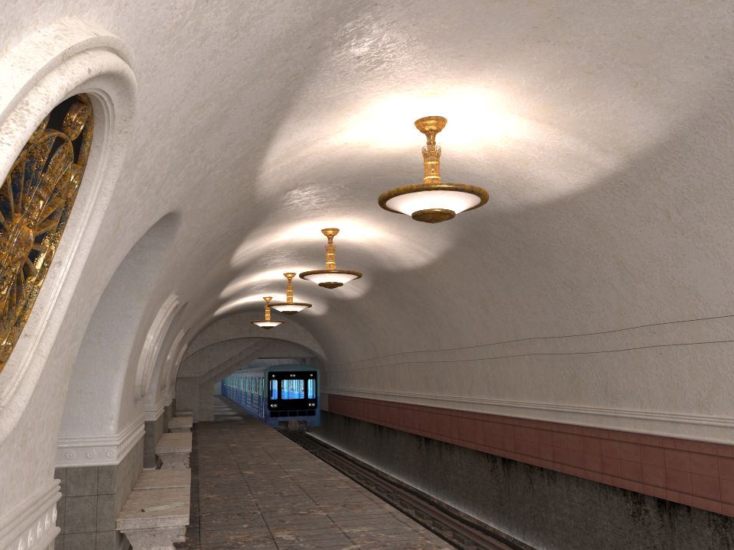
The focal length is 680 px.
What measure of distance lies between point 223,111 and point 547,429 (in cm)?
760

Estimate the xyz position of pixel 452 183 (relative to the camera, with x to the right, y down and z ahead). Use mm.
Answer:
(717, -768, 5701)

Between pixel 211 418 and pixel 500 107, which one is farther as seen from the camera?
pixel 211 418

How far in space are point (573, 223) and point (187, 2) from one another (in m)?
5.92

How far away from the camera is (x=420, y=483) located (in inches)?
608

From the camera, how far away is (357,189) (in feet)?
27.9

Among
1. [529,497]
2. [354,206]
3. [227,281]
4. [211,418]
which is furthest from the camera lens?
[211,418]

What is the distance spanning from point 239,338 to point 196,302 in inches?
522

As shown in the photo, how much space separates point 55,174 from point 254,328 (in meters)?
23.0

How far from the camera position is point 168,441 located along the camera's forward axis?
1284 centimetres

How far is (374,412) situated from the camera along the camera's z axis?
1917cm

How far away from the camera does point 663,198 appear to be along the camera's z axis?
6.13 meters

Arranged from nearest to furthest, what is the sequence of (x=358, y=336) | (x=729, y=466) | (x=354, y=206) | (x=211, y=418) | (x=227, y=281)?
1. (x=729, y=466)
2. (x=354, y=206)
3. (x=227, y=281)
4. (x=358, y=336)
5. (x=211, y=418)

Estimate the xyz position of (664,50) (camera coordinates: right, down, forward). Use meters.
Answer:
(2.03, -1.54, 4.62)

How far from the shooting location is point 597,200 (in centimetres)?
682

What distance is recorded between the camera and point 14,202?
5.75 feet

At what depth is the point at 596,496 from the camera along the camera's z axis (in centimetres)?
869

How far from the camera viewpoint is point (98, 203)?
2.33 m

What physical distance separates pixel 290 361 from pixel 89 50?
3322 centimetres

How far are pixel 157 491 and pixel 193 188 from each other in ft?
13.2

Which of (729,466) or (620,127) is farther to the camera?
(729,466)

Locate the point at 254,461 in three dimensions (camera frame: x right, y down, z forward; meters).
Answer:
(-2.23, 3.73, 13.51)

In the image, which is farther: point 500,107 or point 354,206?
point 354,206
